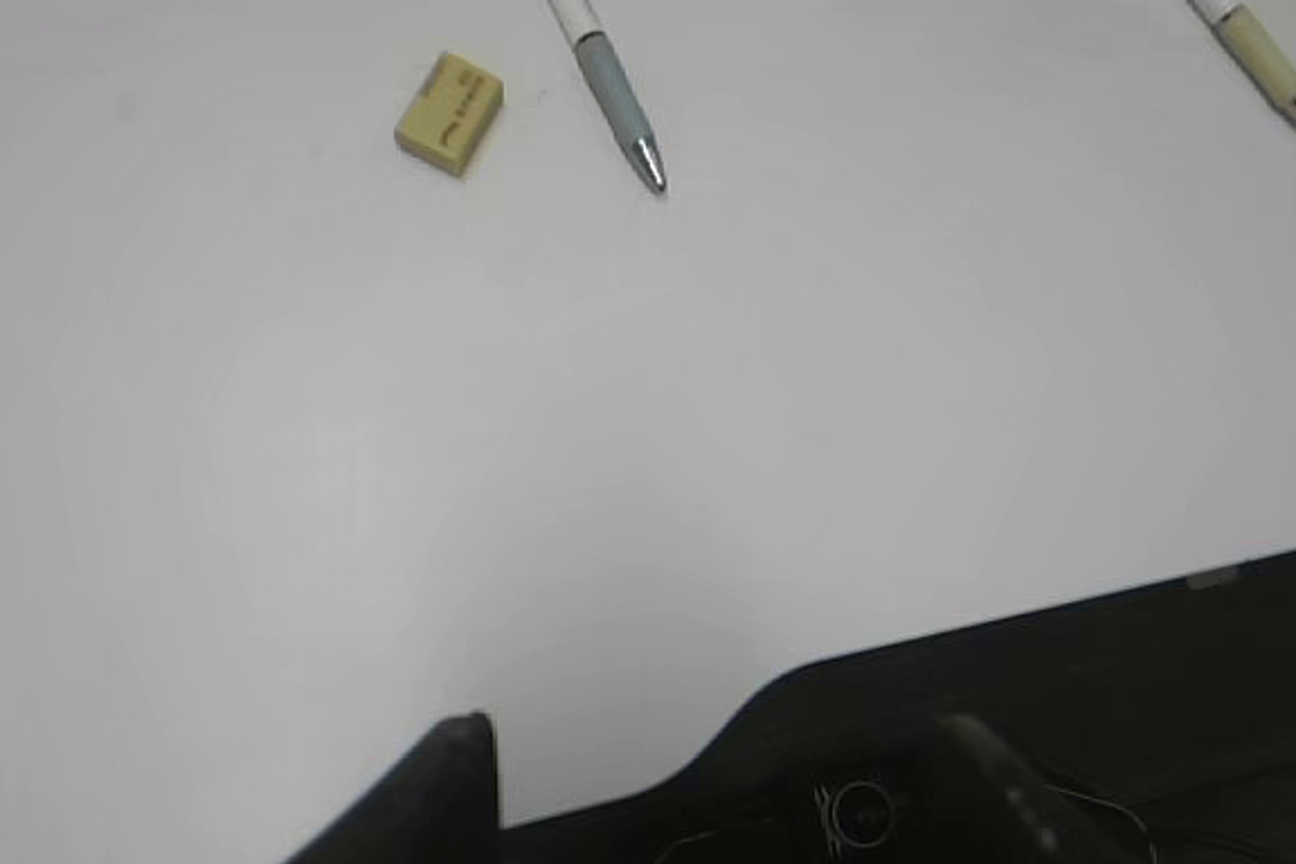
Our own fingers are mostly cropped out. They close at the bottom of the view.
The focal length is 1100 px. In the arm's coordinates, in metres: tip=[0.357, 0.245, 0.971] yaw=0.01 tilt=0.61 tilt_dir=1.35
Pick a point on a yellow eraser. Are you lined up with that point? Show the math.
Yellow eraser: at (453, 106)
Where the gripper would land if lowered straight down: (577, 775)
Offset right in the image ≈ -0.045 m
Offset up in the image ≈ 0.199 m
Image right, in the arm's axes = (cos(yaw), sin(yaw)) = (cos(0.01), sin(0.01)) = (1.000, 0.010)
Image up, in the arm's axes = (-sin(yaw), cos(yaw)) = (-0.010, 1.000)
Move = offset right · image right + offset up · image up = -0.045 · (1.000, 0.010) + 0.199 · (-0.010, 1.000) = (-0.047, 0.199) m
Target = tip + move = (0.357, 0.245) + (-0.047, 0.199) = (0.310, 0.444) m
Length of the move = √((-0.047)² + 0.199²) = 0.204 m
Lined up (within 0.02 m)? 0.204 ≥ 0.02, so no
